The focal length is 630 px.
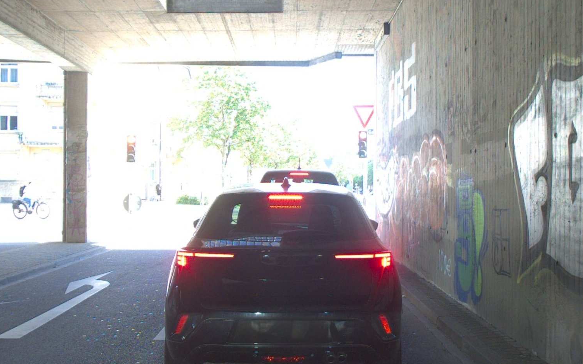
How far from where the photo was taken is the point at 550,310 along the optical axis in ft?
17.3

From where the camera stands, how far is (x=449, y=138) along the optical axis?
8.64 metres

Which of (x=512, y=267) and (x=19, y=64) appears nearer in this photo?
(x=512, y=267)

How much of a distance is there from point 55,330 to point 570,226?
5.13m

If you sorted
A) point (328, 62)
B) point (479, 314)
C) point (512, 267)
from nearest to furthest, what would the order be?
1. point (512, 267)
2. point (479, 314)
3. point (328, 62)

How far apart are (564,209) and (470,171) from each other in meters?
2.62

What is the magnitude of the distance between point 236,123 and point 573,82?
53173 mm

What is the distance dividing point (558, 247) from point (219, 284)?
283cm

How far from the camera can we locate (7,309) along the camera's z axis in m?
7.86

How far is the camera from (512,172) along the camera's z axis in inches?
243

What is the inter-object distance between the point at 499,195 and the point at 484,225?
0.61 metres

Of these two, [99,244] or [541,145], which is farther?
[99,244]

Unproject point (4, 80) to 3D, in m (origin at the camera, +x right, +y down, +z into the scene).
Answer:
(-21.66, -7.31, 48.32)

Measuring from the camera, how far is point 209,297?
14.1 ft

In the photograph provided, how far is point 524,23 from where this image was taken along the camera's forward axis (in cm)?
595

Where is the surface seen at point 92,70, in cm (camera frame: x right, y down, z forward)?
(-493, -264, 1574)

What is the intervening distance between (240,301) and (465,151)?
451 centimetres

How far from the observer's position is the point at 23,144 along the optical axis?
46784mm

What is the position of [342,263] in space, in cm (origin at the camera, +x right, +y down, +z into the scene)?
(35, 54, 433)

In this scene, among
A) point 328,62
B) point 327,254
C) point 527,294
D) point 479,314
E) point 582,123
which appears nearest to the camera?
point 327,254

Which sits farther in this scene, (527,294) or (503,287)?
(503,287)

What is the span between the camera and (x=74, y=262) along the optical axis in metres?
12.6

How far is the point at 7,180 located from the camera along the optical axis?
47938mm
